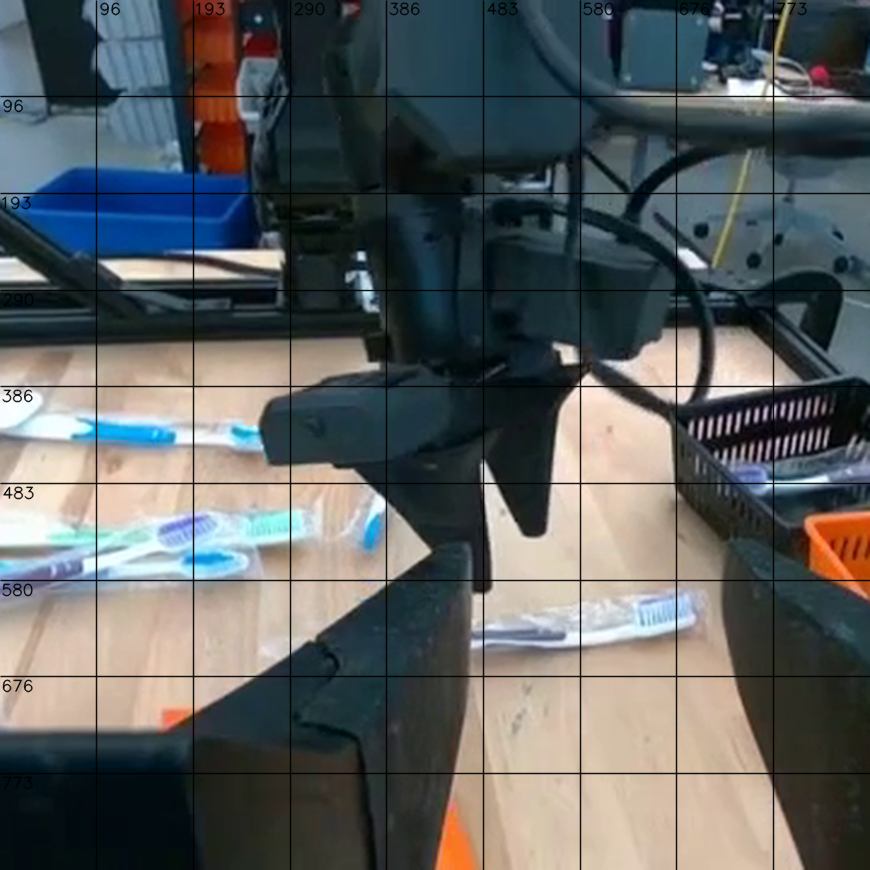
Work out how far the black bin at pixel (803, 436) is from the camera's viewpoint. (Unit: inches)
19.6 inches
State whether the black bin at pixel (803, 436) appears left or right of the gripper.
right
